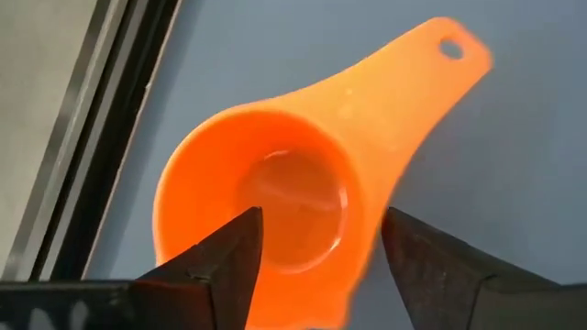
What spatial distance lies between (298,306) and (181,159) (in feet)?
0.21

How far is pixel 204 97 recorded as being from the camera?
0.500ft

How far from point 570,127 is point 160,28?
7.76 inches

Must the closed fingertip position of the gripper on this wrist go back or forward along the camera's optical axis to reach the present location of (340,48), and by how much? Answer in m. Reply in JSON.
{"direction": "forward", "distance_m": 0.029}

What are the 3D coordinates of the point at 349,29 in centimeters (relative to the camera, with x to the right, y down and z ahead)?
(2.5, -6.5, 13.8)

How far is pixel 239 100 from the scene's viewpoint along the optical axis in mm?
148

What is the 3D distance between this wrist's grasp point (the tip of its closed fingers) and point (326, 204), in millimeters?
15

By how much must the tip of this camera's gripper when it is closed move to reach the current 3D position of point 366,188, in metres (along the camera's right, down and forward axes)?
(0.011, -0.013, -0.021)

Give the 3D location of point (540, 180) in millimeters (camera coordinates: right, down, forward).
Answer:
(96, 5, 116)

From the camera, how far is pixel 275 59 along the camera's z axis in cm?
14.5

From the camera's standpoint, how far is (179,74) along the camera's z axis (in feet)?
0.51

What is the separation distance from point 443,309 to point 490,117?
8.8 cm

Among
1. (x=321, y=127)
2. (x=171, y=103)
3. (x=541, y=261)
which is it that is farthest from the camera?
(x=171, y=103)

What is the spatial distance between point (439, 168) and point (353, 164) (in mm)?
57

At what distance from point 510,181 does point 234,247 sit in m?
0.11

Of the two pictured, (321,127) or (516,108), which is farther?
(516,108)

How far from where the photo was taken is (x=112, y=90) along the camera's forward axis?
159 mm

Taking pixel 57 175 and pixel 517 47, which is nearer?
pixel 517 47

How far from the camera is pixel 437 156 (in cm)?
12.5

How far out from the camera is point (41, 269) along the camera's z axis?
0.16 metres

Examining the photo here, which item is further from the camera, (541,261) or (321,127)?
(541,261)

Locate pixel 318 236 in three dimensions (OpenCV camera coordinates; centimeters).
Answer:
(0.9, 2.9, 12.5)

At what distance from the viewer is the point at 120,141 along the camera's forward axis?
0.16 metres

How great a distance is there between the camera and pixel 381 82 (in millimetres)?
92

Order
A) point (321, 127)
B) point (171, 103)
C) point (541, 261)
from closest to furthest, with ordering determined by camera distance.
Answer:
point (321, 127) < point (541, 261) < point (171, 103)

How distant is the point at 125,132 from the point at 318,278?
0.13 m

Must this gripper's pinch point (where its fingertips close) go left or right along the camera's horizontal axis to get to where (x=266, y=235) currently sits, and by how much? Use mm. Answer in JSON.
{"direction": "left", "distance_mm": 23}
